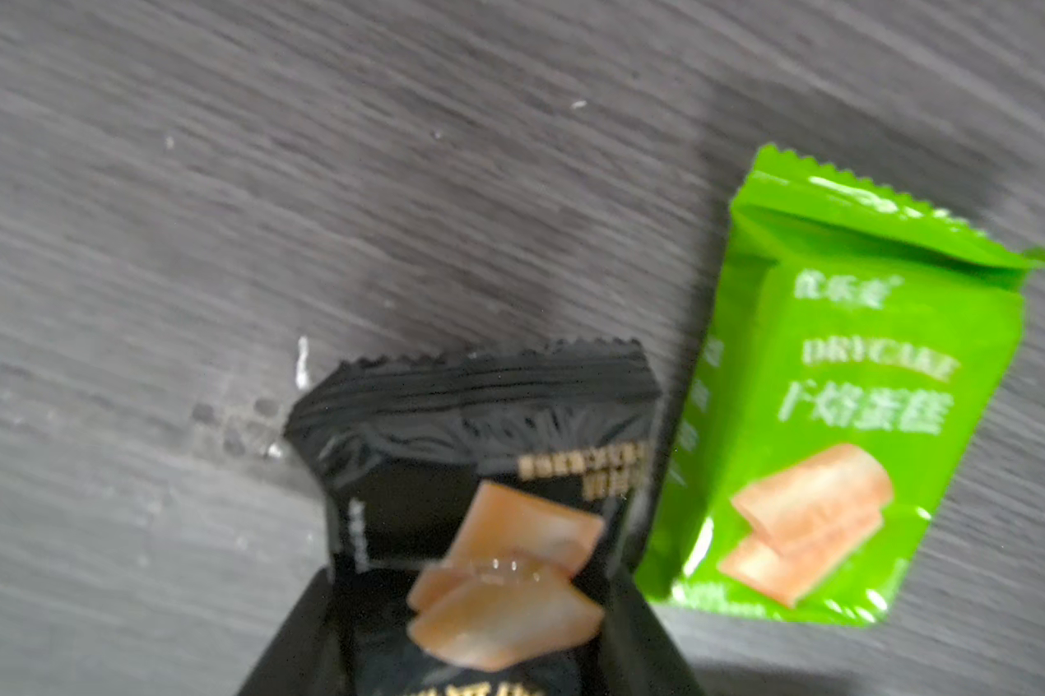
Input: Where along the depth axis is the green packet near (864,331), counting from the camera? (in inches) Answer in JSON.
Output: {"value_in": 3.4}
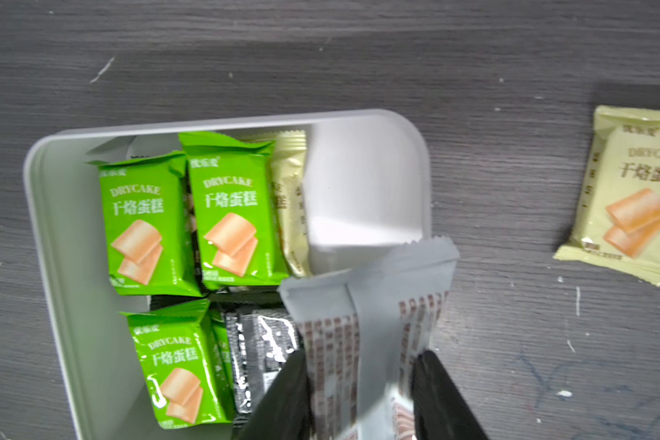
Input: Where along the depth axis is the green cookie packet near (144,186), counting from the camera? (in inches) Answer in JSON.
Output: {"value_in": 6.5}
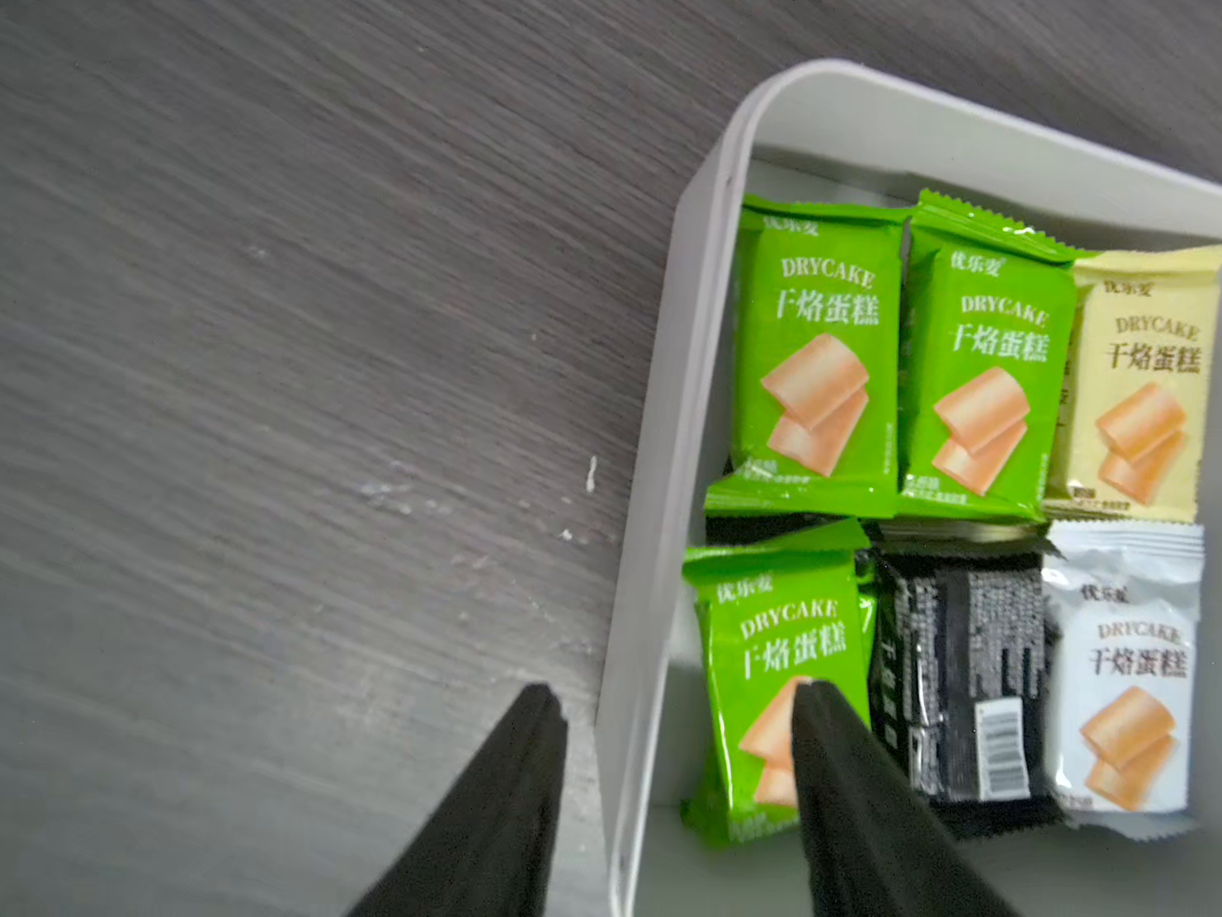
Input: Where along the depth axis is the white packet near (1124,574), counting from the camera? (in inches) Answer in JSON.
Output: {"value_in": 6.3}
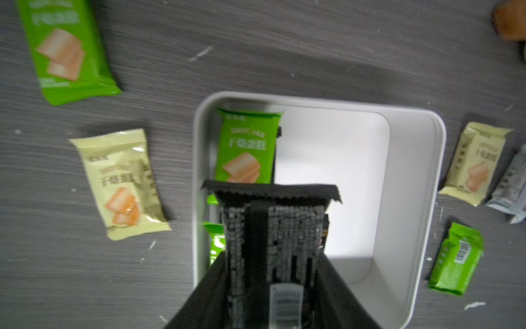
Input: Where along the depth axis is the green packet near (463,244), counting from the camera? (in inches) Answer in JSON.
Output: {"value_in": 8.3}
